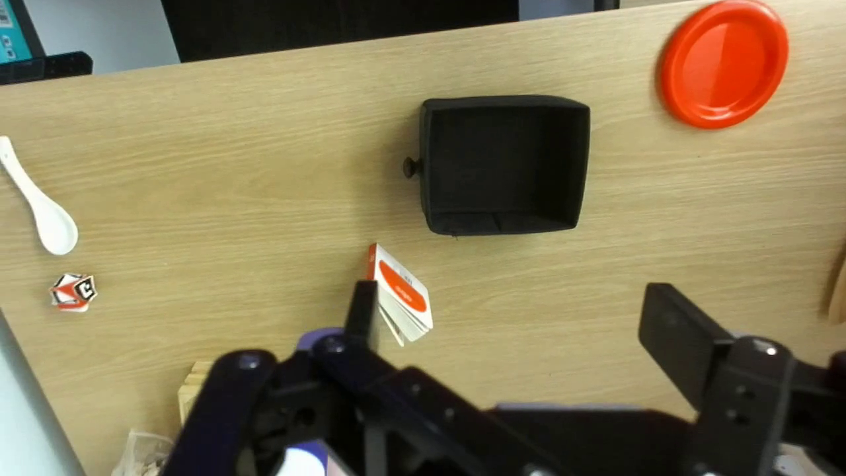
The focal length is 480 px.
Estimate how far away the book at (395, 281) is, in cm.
58.0
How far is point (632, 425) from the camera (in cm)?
9.1
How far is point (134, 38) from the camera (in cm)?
112.3
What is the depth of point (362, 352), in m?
0.113
